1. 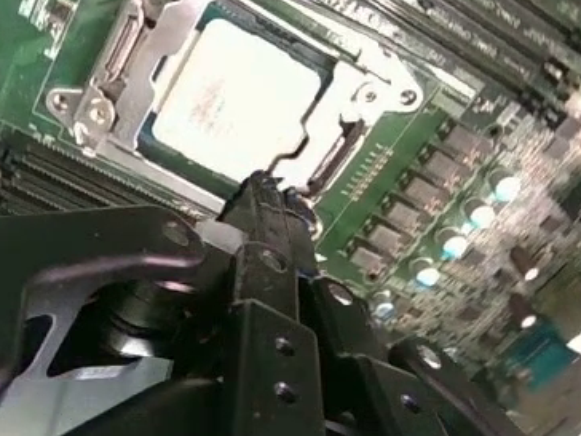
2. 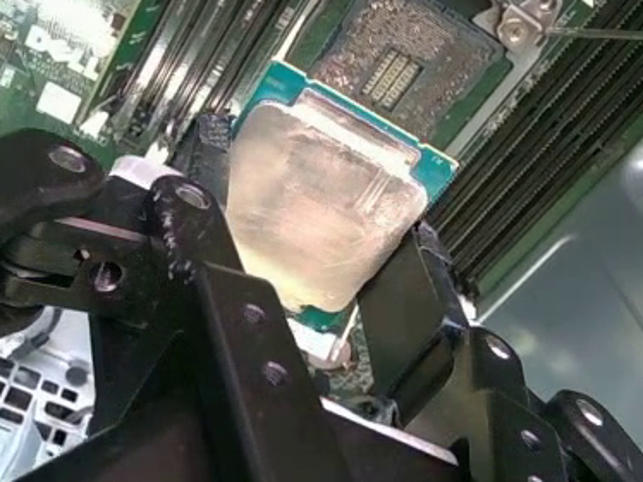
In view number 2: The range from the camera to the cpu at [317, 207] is 14.3 centimetres.
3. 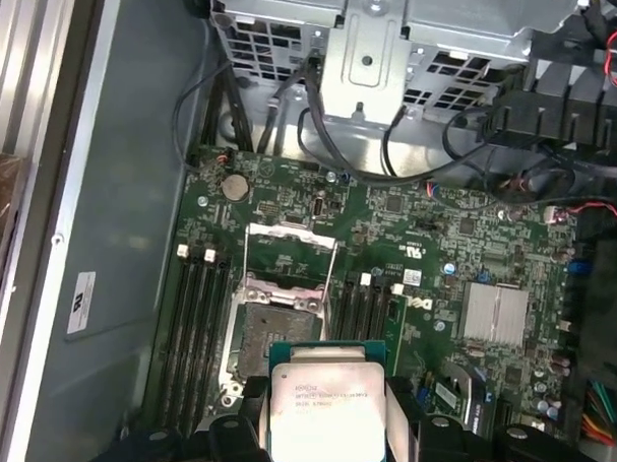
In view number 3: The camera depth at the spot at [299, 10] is 24.0 centimetres.
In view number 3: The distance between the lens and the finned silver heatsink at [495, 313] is 29.7 centimetres.
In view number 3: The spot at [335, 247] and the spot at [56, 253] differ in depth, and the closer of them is the spot at [56, 253].
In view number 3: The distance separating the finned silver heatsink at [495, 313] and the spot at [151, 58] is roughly 28.5 centimetres.
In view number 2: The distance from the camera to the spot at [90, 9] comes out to 21.9 centimetres.
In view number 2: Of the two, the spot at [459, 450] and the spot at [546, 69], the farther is the spot at [546, 69].
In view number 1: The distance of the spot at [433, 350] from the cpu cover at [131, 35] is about 12.2 centimetres.
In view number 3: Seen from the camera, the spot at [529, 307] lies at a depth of 30.7 centimetres.
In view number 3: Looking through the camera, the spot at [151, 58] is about 22.7 centimetres away.
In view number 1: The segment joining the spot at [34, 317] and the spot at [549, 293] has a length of 21.0 centimetres.
